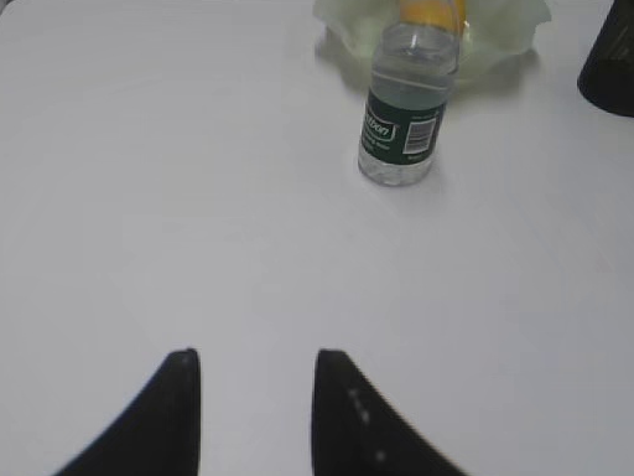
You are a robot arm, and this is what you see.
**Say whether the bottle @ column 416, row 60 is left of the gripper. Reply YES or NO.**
NO

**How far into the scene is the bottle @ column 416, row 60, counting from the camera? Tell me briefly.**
The depth is 40.8 centimetres.

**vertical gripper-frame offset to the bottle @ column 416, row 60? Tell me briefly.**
Go 3.6 centimetres up.

